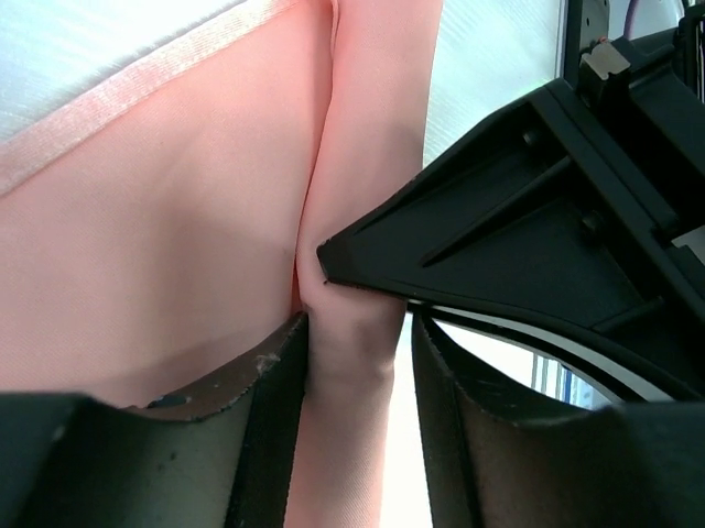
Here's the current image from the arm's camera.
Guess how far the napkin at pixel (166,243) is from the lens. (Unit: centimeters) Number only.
11.6
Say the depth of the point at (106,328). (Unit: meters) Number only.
0.106
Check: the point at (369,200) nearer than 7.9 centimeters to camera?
Nope.
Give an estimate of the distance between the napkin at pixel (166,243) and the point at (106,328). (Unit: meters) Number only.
0.026
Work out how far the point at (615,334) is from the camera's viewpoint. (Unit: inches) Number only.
3.7
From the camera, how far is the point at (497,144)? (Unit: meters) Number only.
0.122
